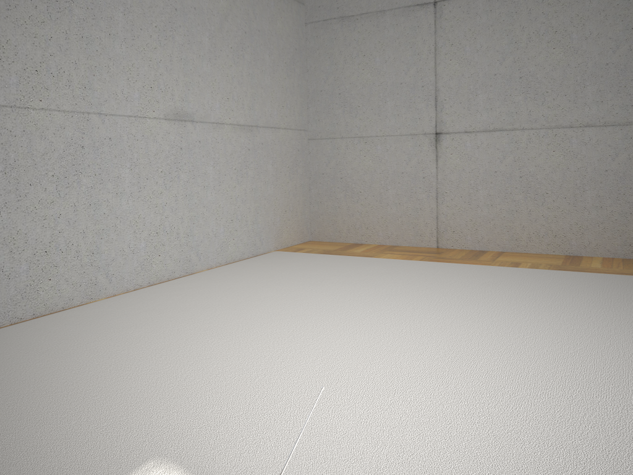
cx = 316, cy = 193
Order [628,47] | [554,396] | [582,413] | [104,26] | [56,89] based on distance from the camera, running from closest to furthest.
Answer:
[582,413] < [554,396] < [56,89] < [104,26] < [628,47]

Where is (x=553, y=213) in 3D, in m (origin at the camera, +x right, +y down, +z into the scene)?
(2.05, 0.17, 4.72)

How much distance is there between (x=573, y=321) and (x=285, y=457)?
6.13 ft

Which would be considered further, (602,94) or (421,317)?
(602,94)

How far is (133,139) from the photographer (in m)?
3.74

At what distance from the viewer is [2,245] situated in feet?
9.65

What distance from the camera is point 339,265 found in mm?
4458

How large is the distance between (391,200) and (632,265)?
2.14 metres

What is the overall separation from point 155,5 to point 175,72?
19.2 inches

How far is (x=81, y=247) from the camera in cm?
338

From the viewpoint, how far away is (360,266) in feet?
14.5

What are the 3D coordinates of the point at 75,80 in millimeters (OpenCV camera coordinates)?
(-1469, -689, 3333)

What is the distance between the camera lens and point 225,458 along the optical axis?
1576 mm

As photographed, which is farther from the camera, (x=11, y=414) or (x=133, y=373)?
(x=133, y=373)

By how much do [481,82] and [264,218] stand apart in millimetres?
2344

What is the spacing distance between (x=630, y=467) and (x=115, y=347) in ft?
6.86

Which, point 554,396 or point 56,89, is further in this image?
point 56,89

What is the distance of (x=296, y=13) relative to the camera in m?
5.62

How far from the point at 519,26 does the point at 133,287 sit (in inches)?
150

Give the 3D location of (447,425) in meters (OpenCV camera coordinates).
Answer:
(0.42, 0.74, 1.74)

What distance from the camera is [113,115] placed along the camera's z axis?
358cm

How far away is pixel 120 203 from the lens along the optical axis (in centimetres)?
364

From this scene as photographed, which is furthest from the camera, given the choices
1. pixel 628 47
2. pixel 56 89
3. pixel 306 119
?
pixel 306 119
